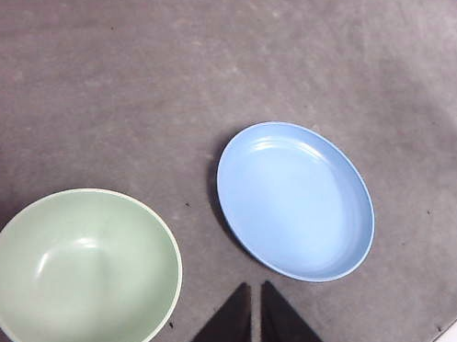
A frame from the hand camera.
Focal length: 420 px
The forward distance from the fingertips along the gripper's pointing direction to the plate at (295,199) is 35.4 cm.
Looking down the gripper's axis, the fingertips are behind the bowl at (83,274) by 21.0 cm.
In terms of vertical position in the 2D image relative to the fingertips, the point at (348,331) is further down.
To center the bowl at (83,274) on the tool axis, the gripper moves 15.1 cm left and 12.1 cm down.
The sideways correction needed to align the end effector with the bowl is 15.1 cm left.
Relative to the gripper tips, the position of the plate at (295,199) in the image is higher.
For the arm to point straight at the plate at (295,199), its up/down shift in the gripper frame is 10.7 cm down.
